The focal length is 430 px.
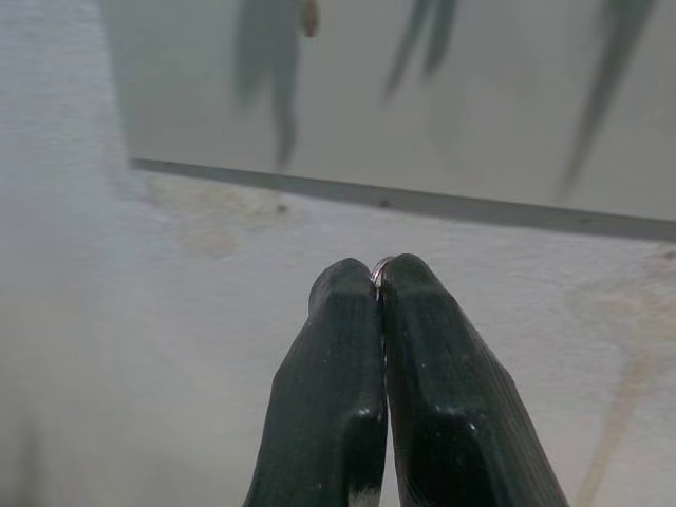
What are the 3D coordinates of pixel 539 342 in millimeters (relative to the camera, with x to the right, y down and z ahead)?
(92, 43, 196)

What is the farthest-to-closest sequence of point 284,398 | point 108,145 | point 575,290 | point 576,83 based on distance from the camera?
point 108,145 > point 575,290 > point 576,83 > point 284,398

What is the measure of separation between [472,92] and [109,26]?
159 mm

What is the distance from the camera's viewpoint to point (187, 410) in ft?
1.03

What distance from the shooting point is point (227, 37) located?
0.566 ft

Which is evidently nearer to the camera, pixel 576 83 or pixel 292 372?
pixel 292 372

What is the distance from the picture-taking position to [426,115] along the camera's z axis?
0.528ft

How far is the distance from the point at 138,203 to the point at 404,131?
0.504 feet

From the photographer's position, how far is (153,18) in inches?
7.06

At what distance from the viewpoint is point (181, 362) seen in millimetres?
290

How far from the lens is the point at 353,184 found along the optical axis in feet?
0.62

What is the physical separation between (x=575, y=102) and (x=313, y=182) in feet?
0.35

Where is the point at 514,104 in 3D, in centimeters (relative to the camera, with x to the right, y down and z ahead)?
(6.2, -5.1, 15.0)

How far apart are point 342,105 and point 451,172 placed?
0.166 ft

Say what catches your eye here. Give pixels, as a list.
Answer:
- key ring (376, 267)

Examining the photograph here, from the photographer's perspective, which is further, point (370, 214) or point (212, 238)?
point (212, 238)

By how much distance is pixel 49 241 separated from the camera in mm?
279

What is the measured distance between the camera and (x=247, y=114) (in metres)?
0.19
